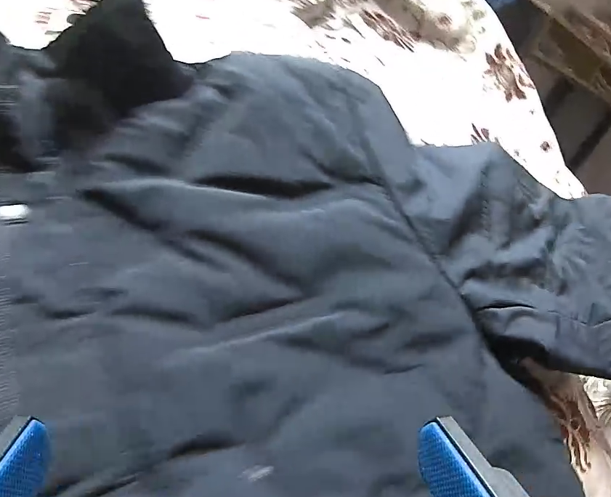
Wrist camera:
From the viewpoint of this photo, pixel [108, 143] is 0.257m away.
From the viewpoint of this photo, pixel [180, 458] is 0.168m away.
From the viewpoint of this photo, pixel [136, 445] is 0.166m away.
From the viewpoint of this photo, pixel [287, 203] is 0.260m away.
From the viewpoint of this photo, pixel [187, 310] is 0.214m away.
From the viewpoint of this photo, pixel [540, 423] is 0.209m away.
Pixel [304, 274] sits 0.235m from the camera.
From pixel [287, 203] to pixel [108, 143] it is 0.119m.
